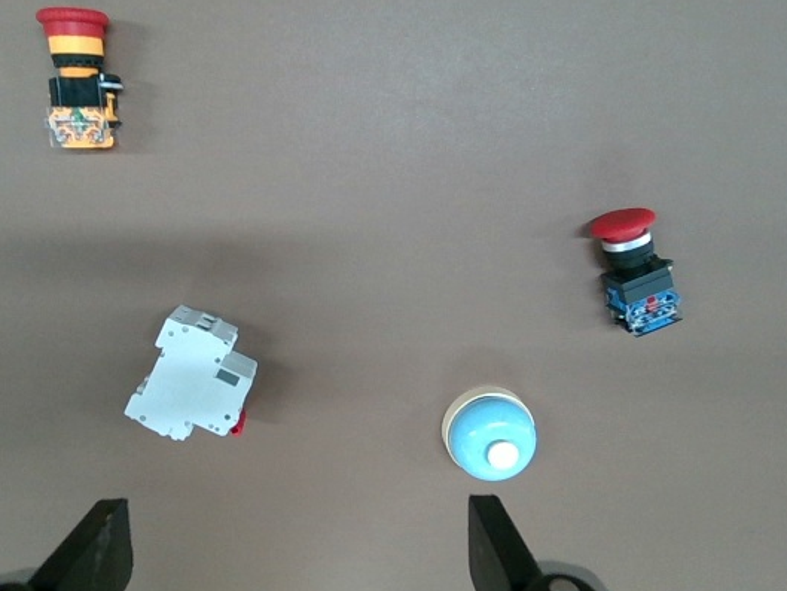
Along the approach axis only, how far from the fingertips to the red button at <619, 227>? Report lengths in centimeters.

20.4

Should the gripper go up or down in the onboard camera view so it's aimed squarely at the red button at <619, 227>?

up

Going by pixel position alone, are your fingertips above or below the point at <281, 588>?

above

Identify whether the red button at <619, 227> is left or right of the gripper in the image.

right

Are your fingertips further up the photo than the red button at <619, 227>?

no

